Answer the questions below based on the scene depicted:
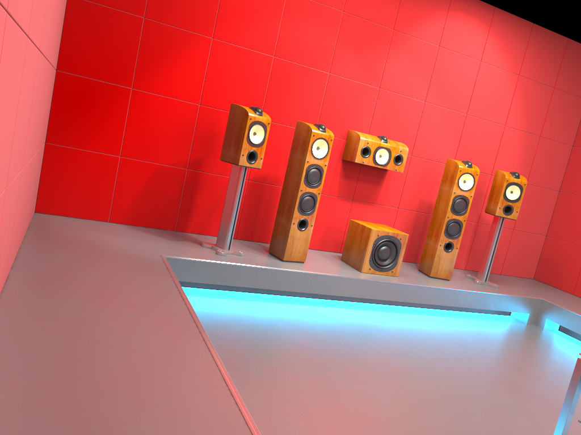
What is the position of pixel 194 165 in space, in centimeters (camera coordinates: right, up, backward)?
(-75, 40, -390)

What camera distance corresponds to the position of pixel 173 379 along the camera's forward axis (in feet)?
5.52

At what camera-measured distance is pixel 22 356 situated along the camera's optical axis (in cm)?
162

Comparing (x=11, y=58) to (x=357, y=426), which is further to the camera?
(x=357, y=426)

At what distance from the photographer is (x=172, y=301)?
2.41 metres

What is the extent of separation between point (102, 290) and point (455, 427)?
1.75m

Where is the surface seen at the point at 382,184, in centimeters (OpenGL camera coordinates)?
(84, 30, -459)

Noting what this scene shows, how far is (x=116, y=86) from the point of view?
141 inches

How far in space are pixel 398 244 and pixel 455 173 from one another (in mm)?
835

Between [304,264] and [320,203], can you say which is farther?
[320,203]

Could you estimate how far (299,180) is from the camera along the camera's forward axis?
3666mm

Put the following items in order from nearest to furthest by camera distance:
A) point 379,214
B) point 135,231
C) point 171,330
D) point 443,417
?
point 171,330 → point 443,417 → point 135,231 → point 379,214

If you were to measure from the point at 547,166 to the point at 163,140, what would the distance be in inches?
157

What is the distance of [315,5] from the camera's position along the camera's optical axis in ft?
13.1

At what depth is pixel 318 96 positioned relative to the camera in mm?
4170

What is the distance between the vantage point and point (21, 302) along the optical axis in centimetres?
203

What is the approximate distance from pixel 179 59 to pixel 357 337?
7.70ft

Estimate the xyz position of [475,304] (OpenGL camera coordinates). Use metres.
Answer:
(1.56, -0.74, -4.25)

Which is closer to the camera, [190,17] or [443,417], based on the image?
[443,417]

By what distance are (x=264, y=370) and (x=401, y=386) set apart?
748 millimetres

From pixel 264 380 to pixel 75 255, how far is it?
1.28 meters

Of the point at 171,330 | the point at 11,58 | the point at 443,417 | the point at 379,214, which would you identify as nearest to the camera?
the point at 11,58

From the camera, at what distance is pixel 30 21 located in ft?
5.29
